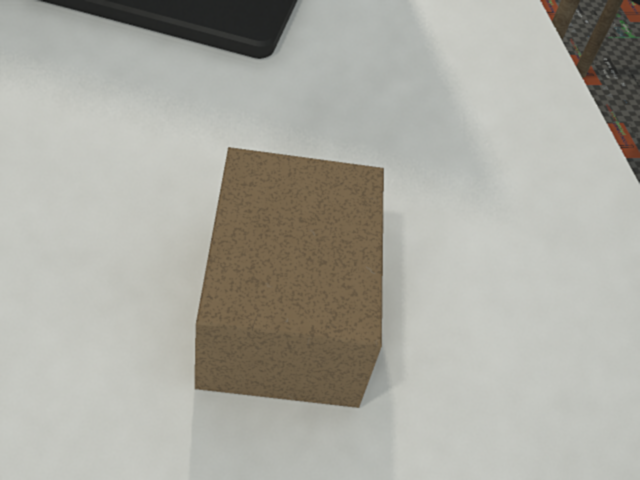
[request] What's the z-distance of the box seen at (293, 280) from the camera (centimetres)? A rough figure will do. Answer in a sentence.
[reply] The box seen at (293, 280) is at a depth of 29 centimeters.
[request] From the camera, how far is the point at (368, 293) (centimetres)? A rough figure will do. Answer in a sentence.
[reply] The estimated depth of the point at (368, 293) from the camera is 29 centimeters.
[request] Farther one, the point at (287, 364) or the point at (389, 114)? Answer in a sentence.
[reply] When the point at (287, 364) and the point at (389, 114) are compared by camera distance, the farther is the point at (389, 114).
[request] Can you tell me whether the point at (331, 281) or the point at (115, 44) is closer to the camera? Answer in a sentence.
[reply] Of the point at (115, 44) and the point at (331, 281), the one nearer the lens is the point at (331, 281).
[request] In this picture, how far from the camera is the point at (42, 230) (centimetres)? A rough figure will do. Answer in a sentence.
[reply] Seen from the camera, the point at (42, 230) lies at a depth of 35 centimeters.
